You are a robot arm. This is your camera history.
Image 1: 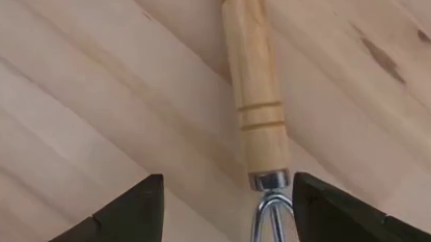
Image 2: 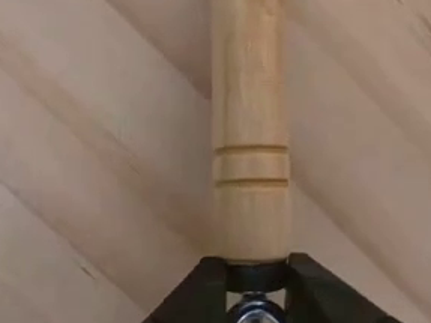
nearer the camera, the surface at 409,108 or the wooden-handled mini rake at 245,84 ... the wooden-handled mini rake at 245,84
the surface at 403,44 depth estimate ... 13.1 cm
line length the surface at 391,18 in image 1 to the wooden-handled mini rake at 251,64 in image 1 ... 7.3 cm
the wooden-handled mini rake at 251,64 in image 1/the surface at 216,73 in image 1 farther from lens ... the surface at 216,73 in image 1
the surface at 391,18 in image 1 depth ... 15.2 cm
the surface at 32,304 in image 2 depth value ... 12.3 cm
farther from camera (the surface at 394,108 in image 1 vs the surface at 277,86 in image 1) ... the surface at 394,108 in image 1
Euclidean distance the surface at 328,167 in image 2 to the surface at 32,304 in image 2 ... 8.5 cm
